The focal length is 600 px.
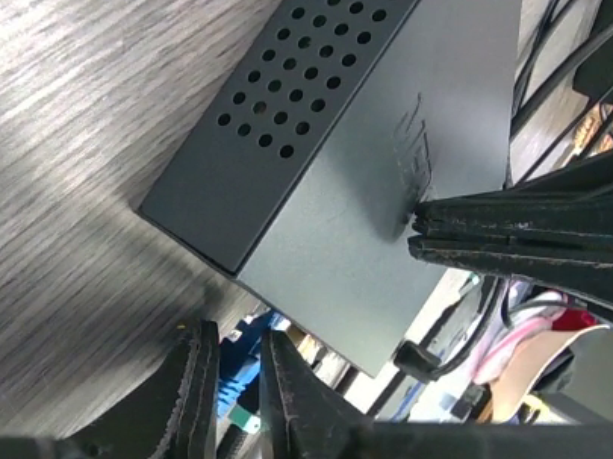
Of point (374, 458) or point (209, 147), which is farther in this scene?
point (209, 147)

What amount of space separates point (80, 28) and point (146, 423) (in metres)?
0.056

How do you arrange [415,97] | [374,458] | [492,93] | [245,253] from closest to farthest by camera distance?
[374,458], [245,253], [415,97], [492,93]

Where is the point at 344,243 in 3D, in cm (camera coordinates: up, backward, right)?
(-0.3, -13.5, 0.8)

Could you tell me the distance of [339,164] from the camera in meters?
0.114

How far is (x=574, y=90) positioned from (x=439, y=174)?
0.296 m

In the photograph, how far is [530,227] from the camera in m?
0.151

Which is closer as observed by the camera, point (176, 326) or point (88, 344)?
point (88, 344)

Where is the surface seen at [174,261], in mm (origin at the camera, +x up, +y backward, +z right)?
(-7, -128, -29)

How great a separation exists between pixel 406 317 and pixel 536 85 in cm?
18.0

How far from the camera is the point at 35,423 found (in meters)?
0.113

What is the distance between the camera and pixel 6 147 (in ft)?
0.262

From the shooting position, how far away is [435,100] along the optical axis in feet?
0.460

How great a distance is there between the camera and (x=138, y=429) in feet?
0.251

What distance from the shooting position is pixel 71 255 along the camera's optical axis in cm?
10.0

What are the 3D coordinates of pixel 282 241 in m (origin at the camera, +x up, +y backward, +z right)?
(-0.002, -0.109, -0.005)

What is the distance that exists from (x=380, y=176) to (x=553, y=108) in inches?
12.81

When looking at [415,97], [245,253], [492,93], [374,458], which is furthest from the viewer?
[492,93]

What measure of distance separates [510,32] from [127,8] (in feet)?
0.357

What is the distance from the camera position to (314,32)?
112mm

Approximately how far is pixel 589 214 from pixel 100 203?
111 millimetres

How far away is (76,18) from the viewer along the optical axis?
80 millimetres

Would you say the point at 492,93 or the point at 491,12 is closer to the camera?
the point at 491,12
